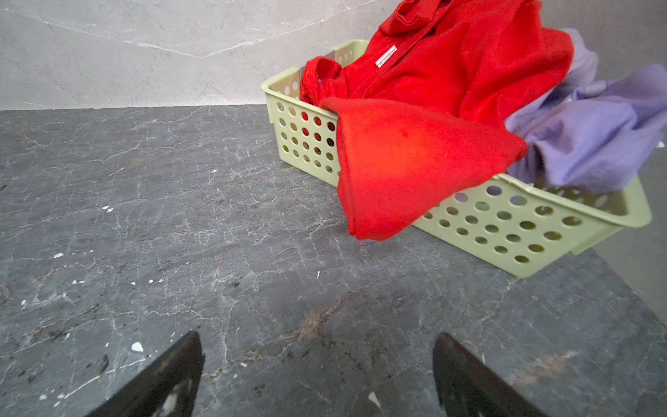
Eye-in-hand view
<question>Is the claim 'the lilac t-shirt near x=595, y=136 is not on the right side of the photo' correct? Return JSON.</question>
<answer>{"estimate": "no"}</answer>
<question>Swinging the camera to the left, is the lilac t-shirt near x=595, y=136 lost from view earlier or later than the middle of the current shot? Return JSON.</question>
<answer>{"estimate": "earlier"}</answer>
